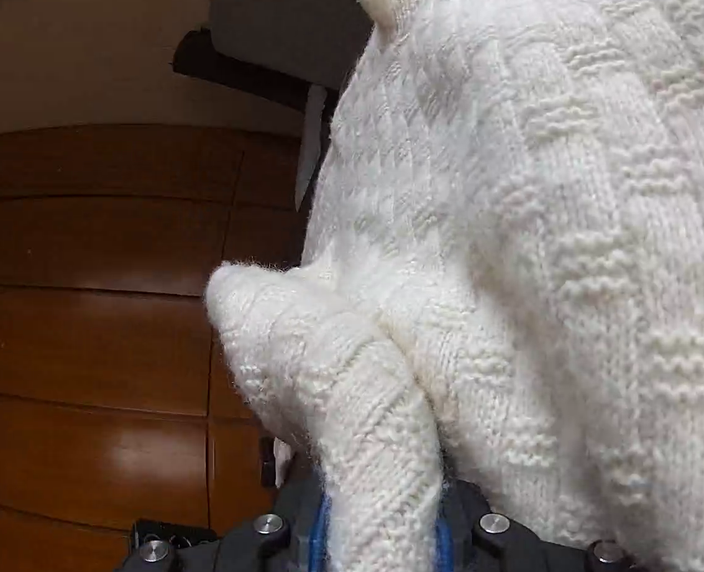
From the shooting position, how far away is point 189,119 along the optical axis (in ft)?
4.618

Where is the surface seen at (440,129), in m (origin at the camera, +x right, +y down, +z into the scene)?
(0.034, -0.065, 0.144)

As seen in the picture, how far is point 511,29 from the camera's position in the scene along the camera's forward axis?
3.77 inches

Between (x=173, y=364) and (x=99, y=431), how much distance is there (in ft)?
1.134

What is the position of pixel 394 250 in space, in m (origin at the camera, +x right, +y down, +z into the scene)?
(0.020, -0.017, 0.179)

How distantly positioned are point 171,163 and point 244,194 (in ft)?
1.123

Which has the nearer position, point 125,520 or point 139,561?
point 139,561

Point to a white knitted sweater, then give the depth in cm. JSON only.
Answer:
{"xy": [609, 286], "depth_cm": 6.0}

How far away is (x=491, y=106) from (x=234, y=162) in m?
1.493

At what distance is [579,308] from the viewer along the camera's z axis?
0.219 feet

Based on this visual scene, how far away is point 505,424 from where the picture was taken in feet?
0.279

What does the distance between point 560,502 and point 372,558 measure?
0.045 meters

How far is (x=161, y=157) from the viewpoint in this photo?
1.340 meters

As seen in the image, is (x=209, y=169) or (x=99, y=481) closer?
(x=99, y=481)

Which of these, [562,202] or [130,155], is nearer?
[562,202]

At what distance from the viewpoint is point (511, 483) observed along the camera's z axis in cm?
7.9

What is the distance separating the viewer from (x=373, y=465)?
0.084m

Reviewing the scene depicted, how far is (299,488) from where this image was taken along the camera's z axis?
0.089 metres
